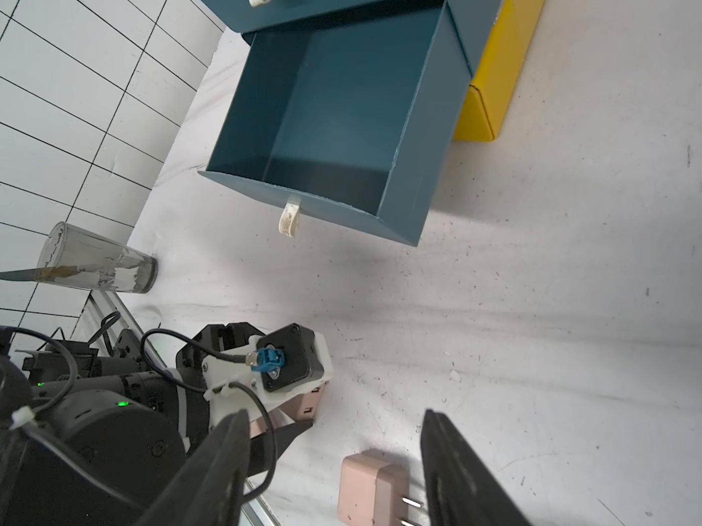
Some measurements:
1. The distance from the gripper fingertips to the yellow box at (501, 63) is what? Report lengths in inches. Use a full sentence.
The separation between the fingertips and the yellow box at (501, 63) measures 10.8 in.
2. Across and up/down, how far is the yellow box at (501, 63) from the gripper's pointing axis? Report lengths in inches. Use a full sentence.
The gripper should go 5.0 in to the right and 3.4 in up.
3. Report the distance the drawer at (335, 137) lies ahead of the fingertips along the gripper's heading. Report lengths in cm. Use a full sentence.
Looking down the gripper's axis, the fingertips are behind the drawer at (335, 137) by 22.9 cm.
